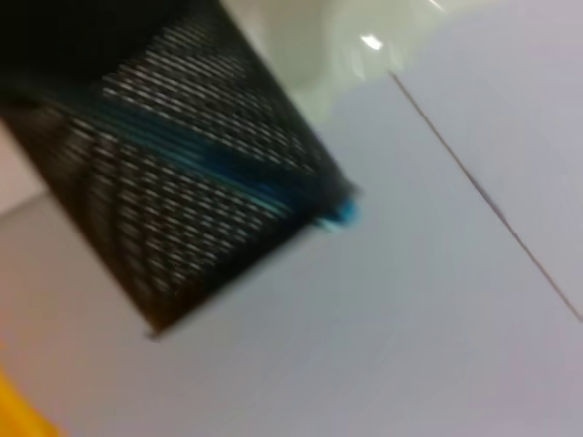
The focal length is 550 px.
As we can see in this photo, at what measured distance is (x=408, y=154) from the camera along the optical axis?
421 mm

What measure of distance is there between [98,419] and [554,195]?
0.38 m

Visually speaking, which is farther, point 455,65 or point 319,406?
point 455,65

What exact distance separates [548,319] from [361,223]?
17.1cm

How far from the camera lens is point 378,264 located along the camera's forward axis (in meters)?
0.39

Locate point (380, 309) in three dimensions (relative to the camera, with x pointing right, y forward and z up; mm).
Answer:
(56, 378, -61)

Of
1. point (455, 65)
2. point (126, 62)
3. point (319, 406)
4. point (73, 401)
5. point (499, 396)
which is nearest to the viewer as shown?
point (126, 62)

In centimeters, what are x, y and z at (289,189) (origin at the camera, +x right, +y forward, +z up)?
(-0.2, 15.4, 0.9)

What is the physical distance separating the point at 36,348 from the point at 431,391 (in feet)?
0.81

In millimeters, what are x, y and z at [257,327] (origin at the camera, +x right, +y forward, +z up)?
(-25, 345, -67)

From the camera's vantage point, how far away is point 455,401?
38.2 cm

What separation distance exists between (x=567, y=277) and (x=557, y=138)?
0.12 metres

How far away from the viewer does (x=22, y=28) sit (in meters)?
0.16

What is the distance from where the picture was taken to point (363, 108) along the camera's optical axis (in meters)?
0.42

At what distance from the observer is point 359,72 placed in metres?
0.41

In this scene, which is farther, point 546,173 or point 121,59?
point 546,173

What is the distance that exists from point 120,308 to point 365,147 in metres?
0.20

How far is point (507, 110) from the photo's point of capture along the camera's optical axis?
18.48 inches

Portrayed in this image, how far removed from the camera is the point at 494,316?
41.1 centimetres

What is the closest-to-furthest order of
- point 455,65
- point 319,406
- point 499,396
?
1. point 319,406
2. point 499,396
3. point 455,65

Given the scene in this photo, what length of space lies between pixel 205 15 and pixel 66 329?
215 millimetres

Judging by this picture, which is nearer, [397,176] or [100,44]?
[100,44]

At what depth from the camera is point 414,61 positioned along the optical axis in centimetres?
44.9
